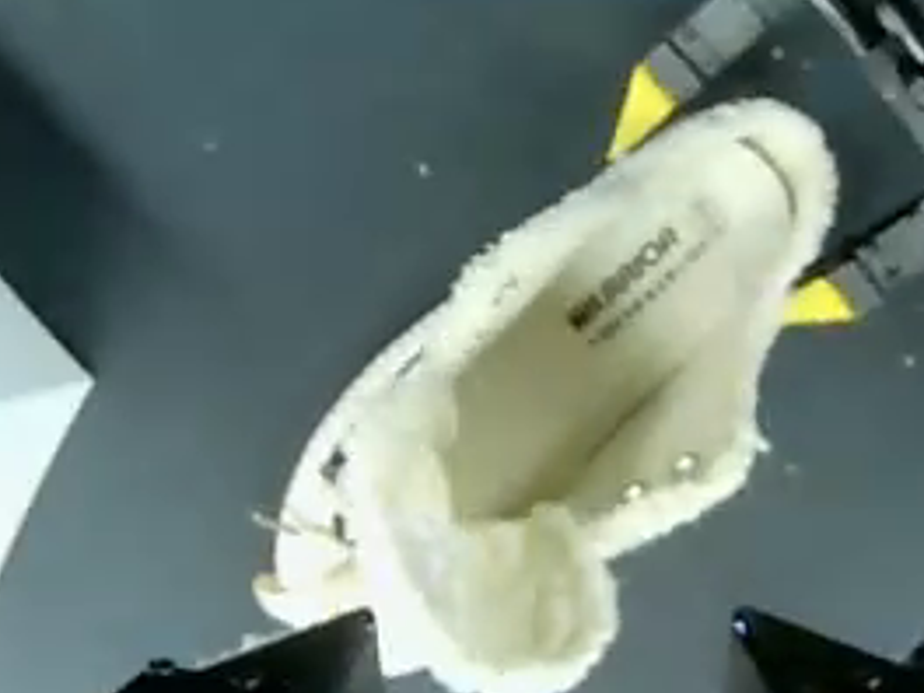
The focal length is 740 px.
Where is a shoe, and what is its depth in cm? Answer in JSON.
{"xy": [589, 376], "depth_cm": 28.0}
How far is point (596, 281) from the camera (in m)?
0.274
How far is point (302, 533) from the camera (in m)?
0.280
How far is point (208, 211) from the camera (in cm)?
28.0
